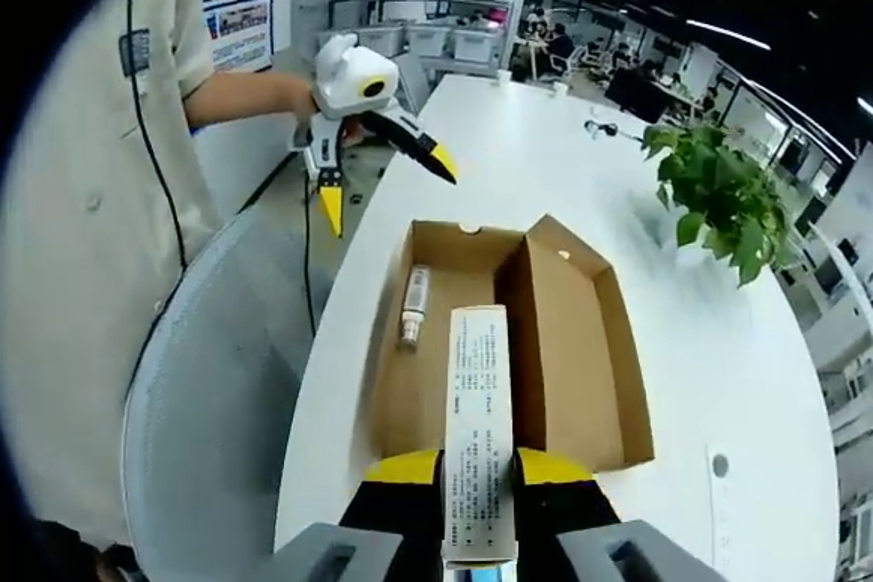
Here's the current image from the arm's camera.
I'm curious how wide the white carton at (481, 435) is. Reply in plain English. 2.6 cm
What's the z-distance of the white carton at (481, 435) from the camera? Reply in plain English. Somewhere near 11.7 cm.
